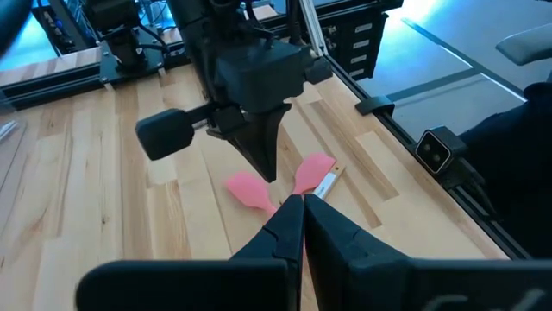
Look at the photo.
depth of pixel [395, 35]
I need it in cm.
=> It's roughly 221.7 centimetres from the lens.
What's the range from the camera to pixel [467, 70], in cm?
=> Approximately 187.0 centimetres.
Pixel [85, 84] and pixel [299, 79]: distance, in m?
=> I'd say 0.533 metres.
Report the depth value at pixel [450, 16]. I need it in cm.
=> Estimated at 233.1 centimetres.
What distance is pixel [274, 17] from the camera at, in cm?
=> It's roughly 64.3 centimetres from the lens.
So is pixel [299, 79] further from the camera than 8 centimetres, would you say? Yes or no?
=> Yes
